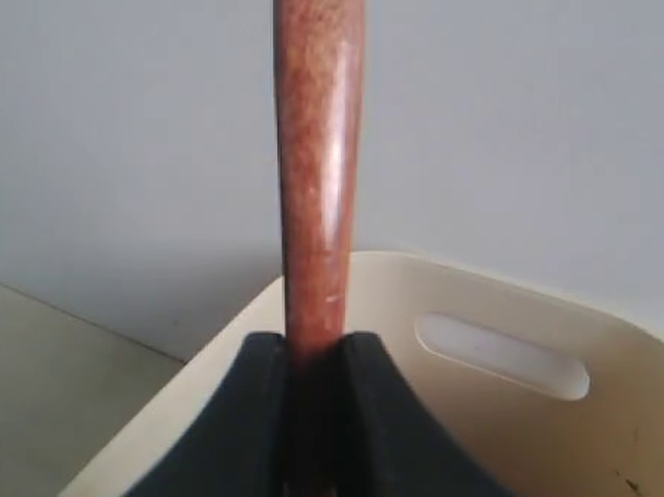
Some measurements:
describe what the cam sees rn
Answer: A glossy reddish-brown rod-like object is held upright between dark gripper fingers, with a cream container behind it and a pale grey wall in the background.
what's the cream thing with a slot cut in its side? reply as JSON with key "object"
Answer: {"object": "bin"}
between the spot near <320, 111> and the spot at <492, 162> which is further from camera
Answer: The spot at <492, 162>.
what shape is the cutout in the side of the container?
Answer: It's an elongated slot with rounded ends.
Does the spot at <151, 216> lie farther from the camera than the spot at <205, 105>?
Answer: Yes.
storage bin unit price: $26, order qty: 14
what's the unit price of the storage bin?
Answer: The storage bin's unit price is $26.
